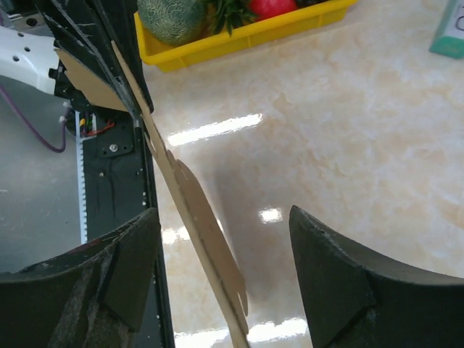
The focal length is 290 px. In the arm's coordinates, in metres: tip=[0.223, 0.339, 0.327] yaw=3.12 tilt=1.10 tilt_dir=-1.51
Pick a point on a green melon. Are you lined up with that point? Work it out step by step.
Green melon: at (176, 22)
Going straight down, the gripper lands at: (256, 233)
Offset right in the image ≈ -0.119 m
Offset up in the image ≈ 0.329 m
Image right, in the arm's axes = (cos(yaw), sin(yaw)) = (cos(3.12), sin(3.12)) = (-1.000, 0.022)
Image up, in the arm's axes = (-sin(yaw), cos(yaw)) = (-0.022, -1.000)
Move = offset right · image right + offset up · image up = -0.119 · (-1.000, 0.022) + 0.329 · (-0.022, -1.000) = (0.112, -0.332) m
New position = tip + move = (0.223, 0.339) + (0.112, -0.332) = (0.335, 0.007) m
Length of the move = √(0.112² + (-0.332)²) = 0.350 m
Lined up (within 0.02 m)? 0.350 ≥ 0.02, so no
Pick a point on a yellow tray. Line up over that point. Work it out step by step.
Yellow tray: at (170, 58)
Going straight down, the gripper lands at: (256, 233)
Offset right in the image ≈ -0.138 m
Offset up in the image ≈ 0.286 m
Image right, in the arm's axes = (cos(yaw), sin(yaw)) = (cos(3.12), sin(3.12)) = (-1.000, 0.022)
Image up, in the arm's axes = (-sin(yaw), cos(yaw)) = (-0.022, -1.000)
Move = offset right · image right + offset up · image up = -0.138 · (-1.000, 0.022) + 0.286 · (-0.022, -1.000) = (0.132, -0.289) m
New position = tip + move = (0.223, 0.339) + (0.132, -0.289) = (0.355, 0.050) m
Length of the move = √(0.132² + (-0.289)²) = 0.318 m
Lined up already (within 0.02 m)? 0.318 ≥ 0.02, so no
